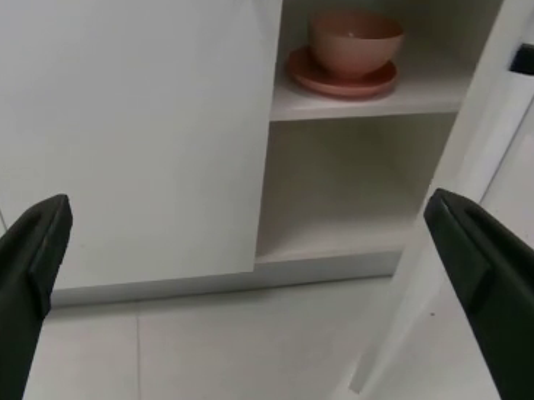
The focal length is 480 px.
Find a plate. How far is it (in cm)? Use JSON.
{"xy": [335, 85], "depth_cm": 70.8}
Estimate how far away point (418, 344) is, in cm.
87.5
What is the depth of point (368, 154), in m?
1.061
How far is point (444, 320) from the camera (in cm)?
91.3
